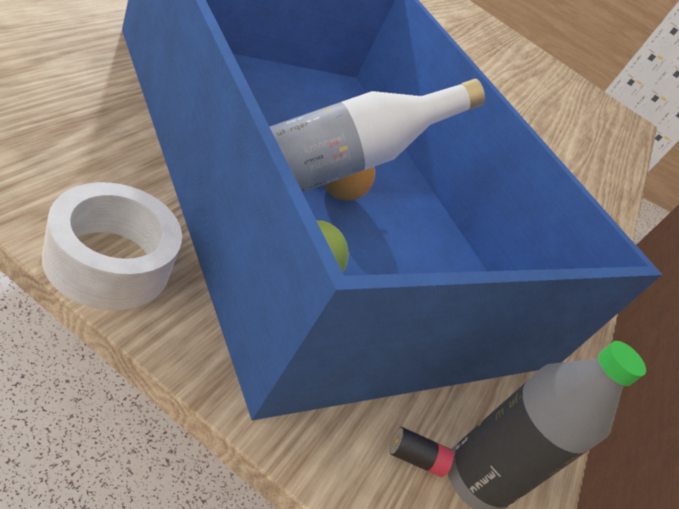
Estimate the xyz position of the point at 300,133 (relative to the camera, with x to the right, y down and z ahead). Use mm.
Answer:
(-39, -122, 607)

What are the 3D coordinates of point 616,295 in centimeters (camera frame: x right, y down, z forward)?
(28.0, 4.2, 60.8)

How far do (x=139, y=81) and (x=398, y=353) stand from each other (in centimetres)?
49.3

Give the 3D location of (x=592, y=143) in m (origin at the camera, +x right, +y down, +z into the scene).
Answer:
(0.558, -0.245, 1.330)

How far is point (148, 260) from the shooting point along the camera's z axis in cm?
50.1

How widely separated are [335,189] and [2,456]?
950 mm

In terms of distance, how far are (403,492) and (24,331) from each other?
1.192 meters

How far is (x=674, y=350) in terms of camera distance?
111.1 cm

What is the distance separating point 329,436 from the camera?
516 mm

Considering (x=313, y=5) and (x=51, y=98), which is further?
(x=313, y=5)

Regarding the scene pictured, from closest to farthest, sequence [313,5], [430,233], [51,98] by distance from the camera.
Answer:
[51,98] → [430,233] → [313,5]

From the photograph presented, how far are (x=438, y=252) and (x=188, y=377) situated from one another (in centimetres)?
38.8

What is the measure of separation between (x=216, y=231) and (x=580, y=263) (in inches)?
15.99

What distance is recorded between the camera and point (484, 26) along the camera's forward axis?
5.295 ft

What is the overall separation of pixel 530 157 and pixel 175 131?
0.419 m

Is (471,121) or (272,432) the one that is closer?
(272,432)

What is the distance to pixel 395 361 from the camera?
0.517 meters

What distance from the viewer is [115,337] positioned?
49.5 cm

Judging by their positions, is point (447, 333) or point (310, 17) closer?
point (447, 333)

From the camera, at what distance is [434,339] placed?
1.685 ft

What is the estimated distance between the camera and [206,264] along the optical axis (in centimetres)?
57.4

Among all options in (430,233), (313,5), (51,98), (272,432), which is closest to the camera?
(272,432)

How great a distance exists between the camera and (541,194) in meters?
0.721
